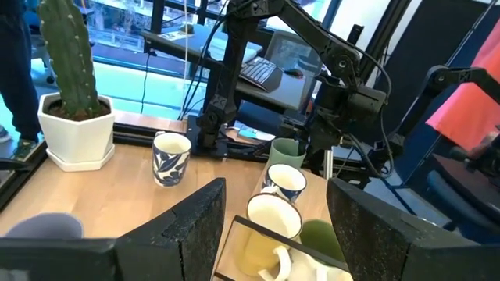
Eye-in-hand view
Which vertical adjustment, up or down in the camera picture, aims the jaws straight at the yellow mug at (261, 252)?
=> Down.
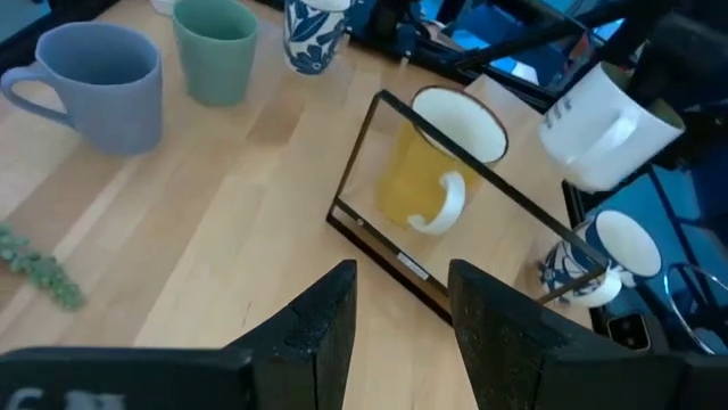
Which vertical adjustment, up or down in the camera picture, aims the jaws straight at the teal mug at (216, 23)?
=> Up.
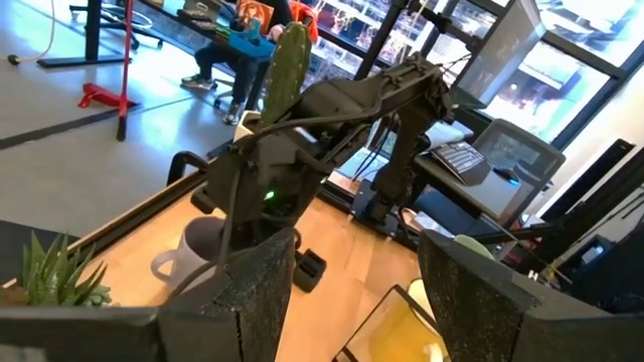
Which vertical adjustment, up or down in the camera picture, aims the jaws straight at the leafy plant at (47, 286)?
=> Down.
